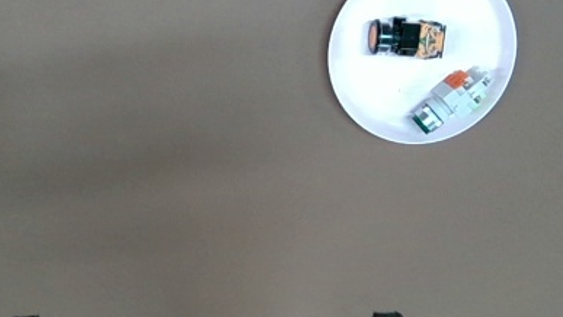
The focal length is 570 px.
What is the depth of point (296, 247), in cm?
63.0
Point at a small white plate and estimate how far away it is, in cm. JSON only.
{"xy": [377, 87], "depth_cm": 57.5}
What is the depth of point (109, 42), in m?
0.570
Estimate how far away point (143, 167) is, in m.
0.605
